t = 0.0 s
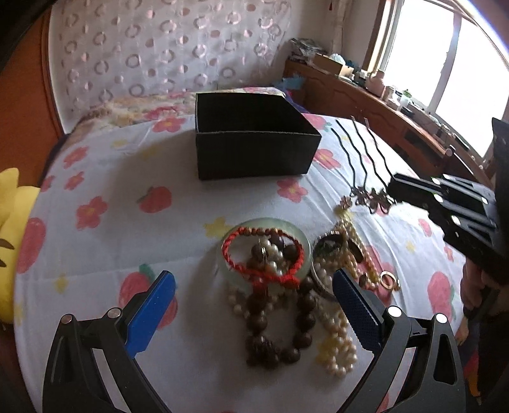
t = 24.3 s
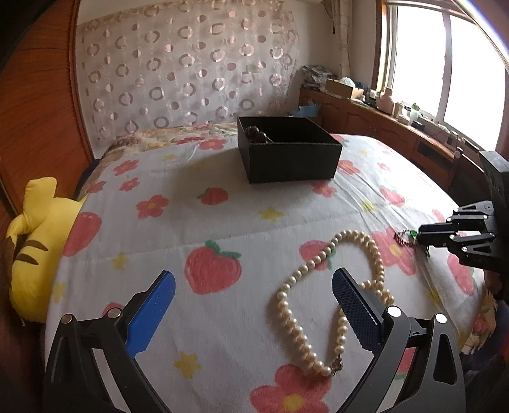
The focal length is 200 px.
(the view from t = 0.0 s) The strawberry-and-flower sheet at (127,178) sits 19 cm from the camera.
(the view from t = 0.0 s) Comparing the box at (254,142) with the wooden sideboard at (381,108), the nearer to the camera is the box.
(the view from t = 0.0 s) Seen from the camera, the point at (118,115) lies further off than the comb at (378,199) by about 61 cm.
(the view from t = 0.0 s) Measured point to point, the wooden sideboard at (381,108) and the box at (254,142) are 141 cm apart.
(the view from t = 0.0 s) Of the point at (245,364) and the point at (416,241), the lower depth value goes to the point at (245,364).
